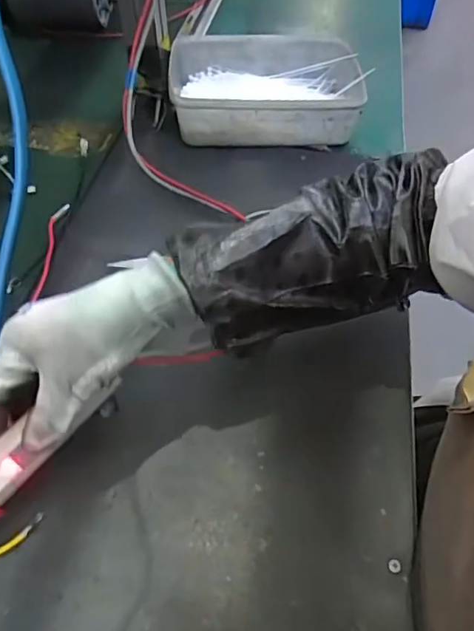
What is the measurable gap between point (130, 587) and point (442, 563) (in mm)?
204

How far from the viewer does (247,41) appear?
631 mm

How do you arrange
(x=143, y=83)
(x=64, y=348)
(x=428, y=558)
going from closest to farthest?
(x=428, y=558)
(x=64, y=348)
(x=143, y=83)

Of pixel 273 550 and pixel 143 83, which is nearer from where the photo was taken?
pixel 273 550

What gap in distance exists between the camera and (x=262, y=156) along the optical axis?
59.9cm

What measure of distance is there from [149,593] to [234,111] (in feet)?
1.454

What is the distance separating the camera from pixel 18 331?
0.336 meters

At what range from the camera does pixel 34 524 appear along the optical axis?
38.5 centimetres

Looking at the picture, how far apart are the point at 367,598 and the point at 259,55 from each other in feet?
1.950

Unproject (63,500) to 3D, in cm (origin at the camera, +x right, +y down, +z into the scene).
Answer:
(-11.7, 12.3, 39.5)

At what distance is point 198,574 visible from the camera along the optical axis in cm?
37.3

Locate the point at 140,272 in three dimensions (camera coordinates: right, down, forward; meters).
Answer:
(-0.060, -0.029, 0.343)

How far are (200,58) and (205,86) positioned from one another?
0.116ft

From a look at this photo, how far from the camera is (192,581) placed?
37.1 cm

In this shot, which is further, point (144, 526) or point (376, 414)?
point (376, 414)

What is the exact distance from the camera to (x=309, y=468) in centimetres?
40.9

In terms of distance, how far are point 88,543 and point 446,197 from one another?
1.072 feet

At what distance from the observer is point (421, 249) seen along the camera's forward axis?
1.154 feet

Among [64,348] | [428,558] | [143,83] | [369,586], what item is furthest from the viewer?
[143,83]

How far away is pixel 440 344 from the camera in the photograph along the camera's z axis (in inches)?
30.69

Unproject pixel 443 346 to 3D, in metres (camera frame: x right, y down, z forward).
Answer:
(0.306, 0.044, 0.779)

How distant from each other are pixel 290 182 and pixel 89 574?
41.9cm

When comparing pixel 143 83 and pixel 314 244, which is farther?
pixel 143 83
